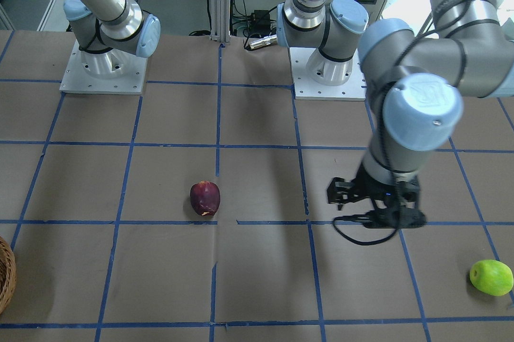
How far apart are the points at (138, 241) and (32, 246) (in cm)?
25.0
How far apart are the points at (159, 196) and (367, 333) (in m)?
0.597
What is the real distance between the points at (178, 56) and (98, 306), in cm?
81.6
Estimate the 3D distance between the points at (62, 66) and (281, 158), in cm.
78.8
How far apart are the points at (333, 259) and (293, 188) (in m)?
0.211
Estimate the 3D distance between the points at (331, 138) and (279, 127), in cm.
16.1
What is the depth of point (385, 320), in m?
0.752
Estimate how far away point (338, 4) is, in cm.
93.7
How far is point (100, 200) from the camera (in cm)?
86.8
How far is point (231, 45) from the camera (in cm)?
118.5
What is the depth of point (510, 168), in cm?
98.4
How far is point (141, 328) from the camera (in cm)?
72.1
